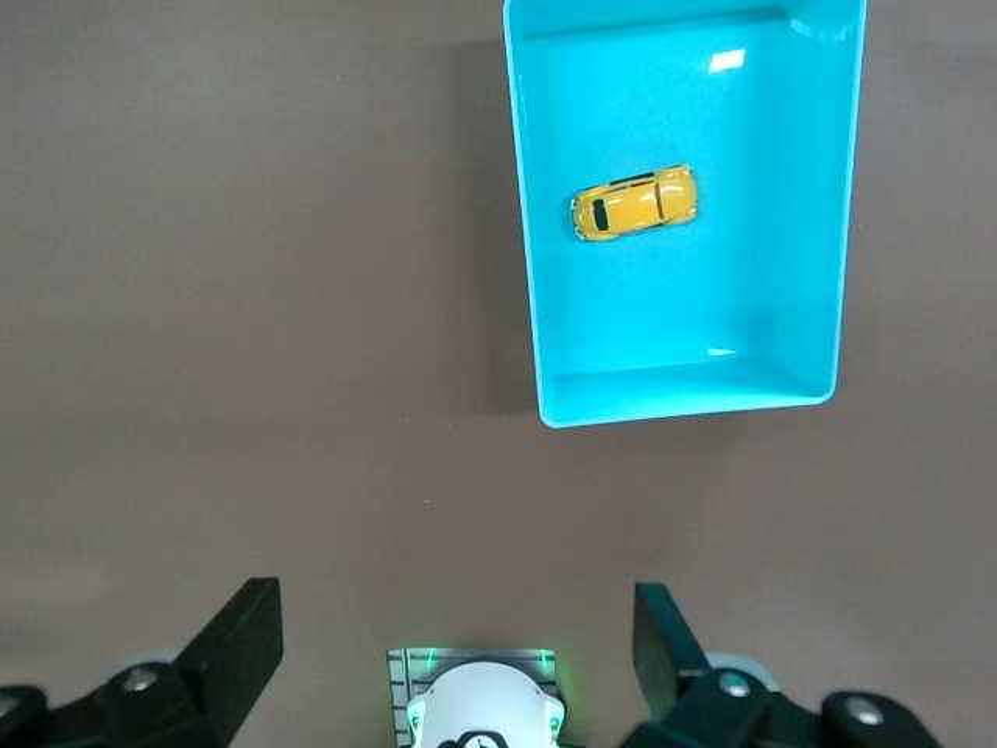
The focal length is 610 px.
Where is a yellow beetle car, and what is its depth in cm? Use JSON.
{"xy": [656, 198], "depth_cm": 50.3}
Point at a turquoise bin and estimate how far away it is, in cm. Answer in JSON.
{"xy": [708, 315], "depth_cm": 56.9}
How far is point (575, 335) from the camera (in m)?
0.58
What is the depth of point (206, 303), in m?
0.57
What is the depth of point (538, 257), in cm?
55.4
